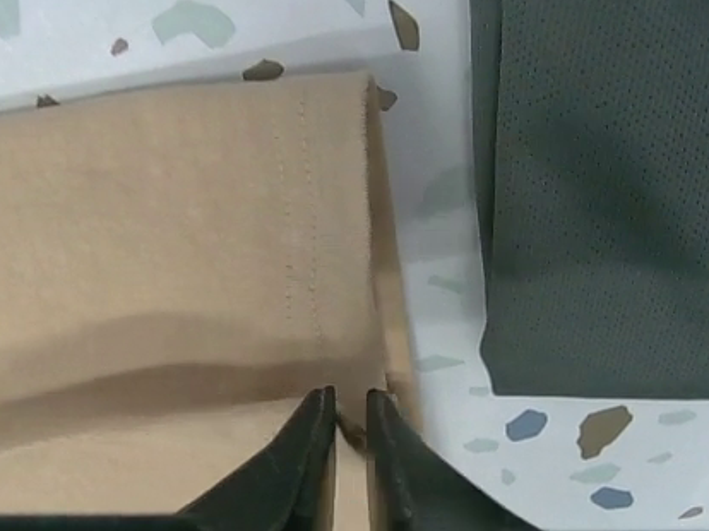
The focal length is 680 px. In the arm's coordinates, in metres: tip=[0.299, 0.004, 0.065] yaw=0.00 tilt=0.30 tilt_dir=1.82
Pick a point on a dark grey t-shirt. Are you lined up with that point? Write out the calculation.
Dark grey t-shirt: pixel (667, 141)
Where the gripper would land: (364, 283)
Error right in the image ≈ 0.065 m
Error up in the image ≈ 0.052 m
Image right, in the arm's axes = (cos(yaw), sin(yaw)) = (cos(0.00), sin(0.00)) = (1.000, 0.000)
Image up, in the arm's axes = (-sin(yaw), cos(yaw)) = (0.000, 1.000)
Move = error right × image right + error up × image up = 0.065 × (1.000, 0.000) + 0.052 × (0.000, 1.000) = (0.065, 0.052) m
New position = tip + move = (0.299, 0.004) + (0.065, 0.052) = (0.364, 0.056) m
Length of the move = √(0.065² + 0.052²) = 0.083 m
Lined up (within 0.02 m)? 0.083 ≥ 0.02, so no
